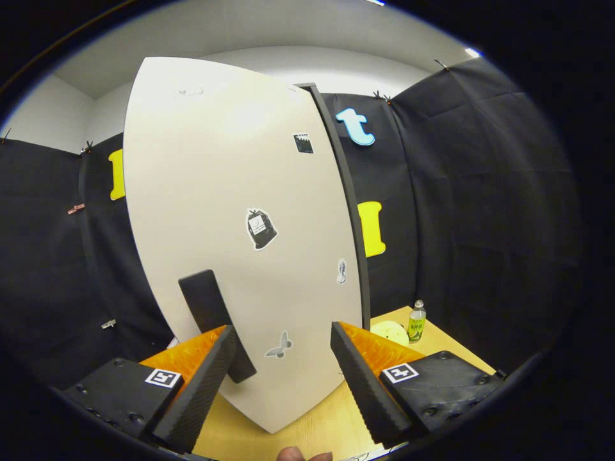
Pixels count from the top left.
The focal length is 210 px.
sensor-to-surface at (124, 333) distance ... 597 mm
est. distance the surface at (433, 159) to the surface at (368, 173) ... 367 mm
lens-to-surface at (127, 241) distance ... 660 mm
closer: the surface at (114, 242) or the surface at (439, 206) ... the surface at (114, 242)
the surface at (377, 311) depth estimate ... 992 mm
the surface at (433, 159) camera depth ... 851 mm
